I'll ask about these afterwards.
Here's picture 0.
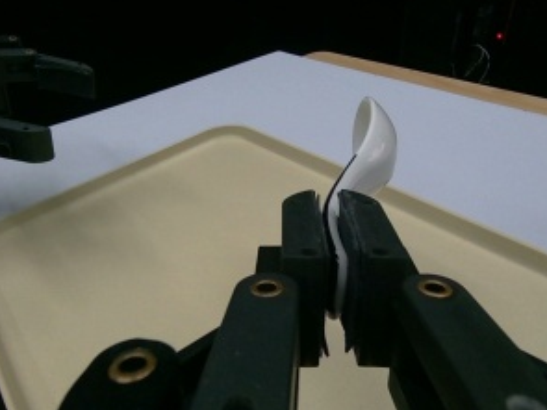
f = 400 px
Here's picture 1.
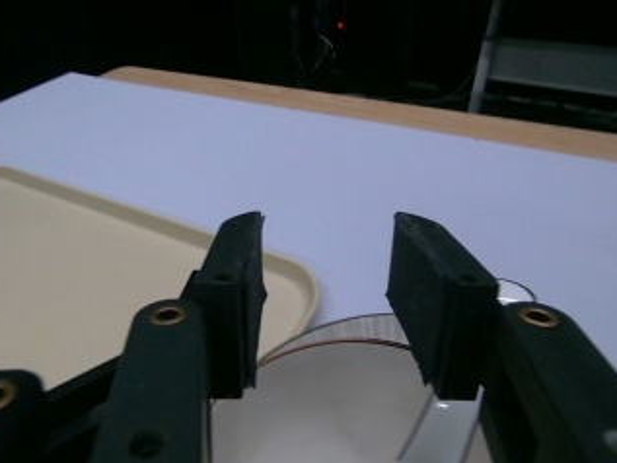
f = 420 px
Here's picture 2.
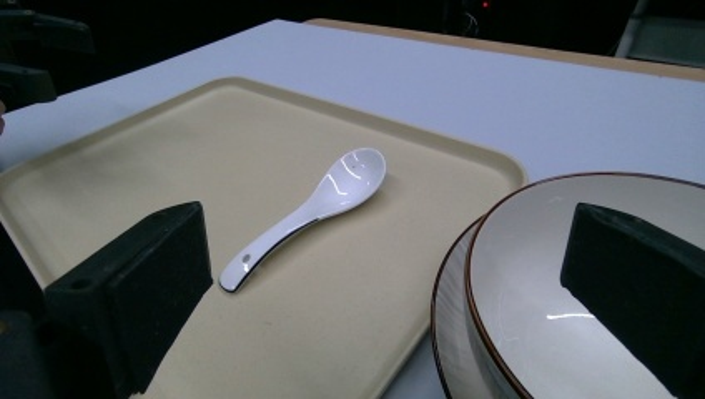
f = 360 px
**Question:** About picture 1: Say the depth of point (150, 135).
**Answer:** Looks like 446 mm.

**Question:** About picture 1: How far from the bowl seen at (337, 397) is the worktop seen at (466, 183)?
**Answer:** Just about 250 mm.

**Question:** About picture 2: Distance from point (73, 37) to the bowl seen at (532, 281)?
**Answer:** That's roughly 396 mm.

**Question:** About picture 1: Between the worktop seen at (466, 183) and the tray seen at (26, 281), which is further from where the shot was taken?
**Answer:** The worktop, I'd say.

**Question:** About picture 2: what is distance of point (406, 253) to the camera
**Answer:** That's 217 mm.

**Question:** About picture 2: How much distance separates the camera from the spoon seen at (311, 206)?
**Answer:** Close to 250 mm.

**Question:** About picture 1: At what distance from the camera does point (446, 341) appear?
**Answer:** Around 78 mm.

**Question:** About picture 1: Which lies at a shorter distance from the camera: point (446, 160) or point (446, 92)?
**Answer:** It looks like point (446, 160) is nearer.

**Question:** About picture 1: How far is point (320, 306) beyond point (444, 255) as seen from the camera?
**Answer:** Depth difference is 177 mm.

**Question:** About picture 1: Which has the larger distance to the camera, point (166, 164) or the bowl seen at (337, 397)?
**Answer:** Point (166, 164), I'd say.

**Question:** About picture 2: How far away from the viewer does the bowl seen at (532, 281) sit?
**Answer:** Around 138 mm.

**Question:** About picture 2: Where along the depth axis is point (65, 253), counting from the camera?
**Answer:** Roughly 247 mm.

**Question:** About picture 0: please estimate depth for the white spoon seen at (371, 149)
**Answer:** It's about 145 mm away.

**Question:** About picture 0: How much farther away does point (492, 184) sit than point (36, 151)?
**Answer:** Close to 75 mm.

